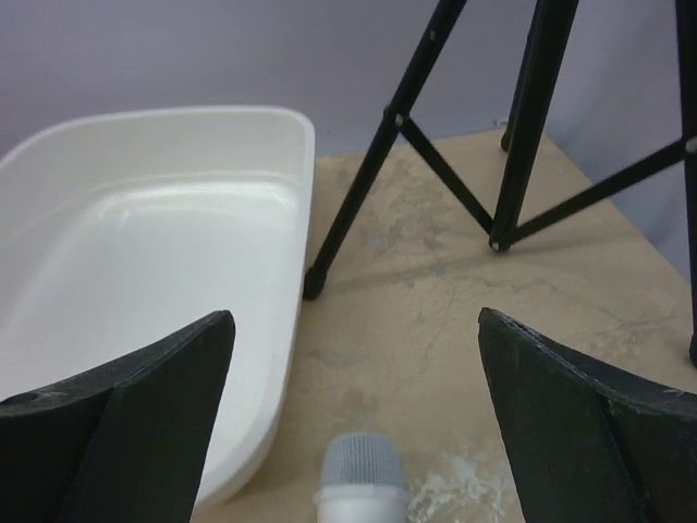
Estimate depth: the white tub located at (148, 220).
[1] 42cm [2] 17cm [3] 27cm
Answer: [1] 42cm
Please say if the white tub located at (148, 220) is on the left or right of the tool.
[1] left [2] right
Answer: [1] left
